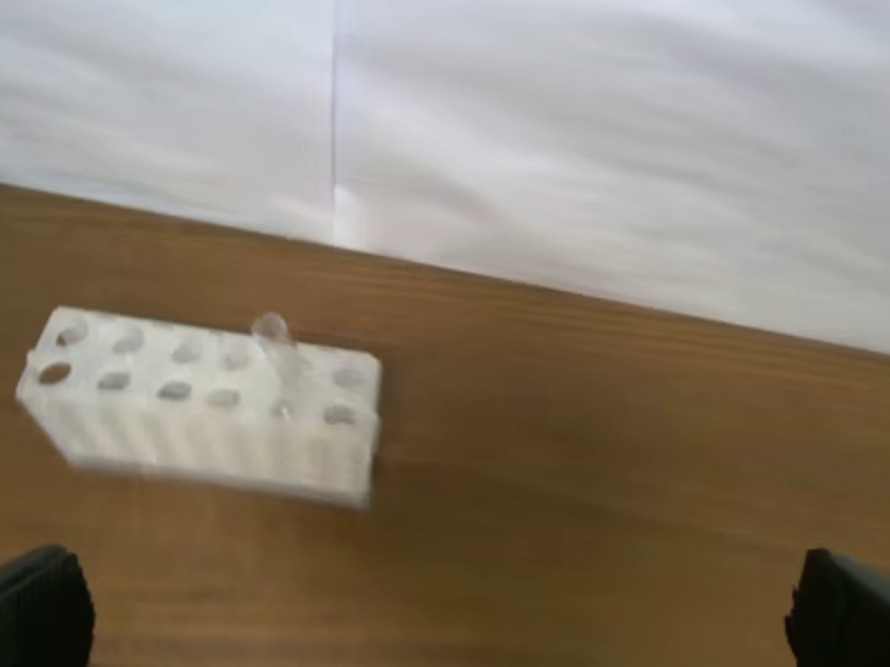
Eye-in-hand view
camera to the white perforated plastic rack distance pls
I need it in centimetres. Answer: 37.8 centimeters
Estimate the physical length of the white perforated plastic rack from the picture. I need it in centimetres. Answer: 18.3 centimeters
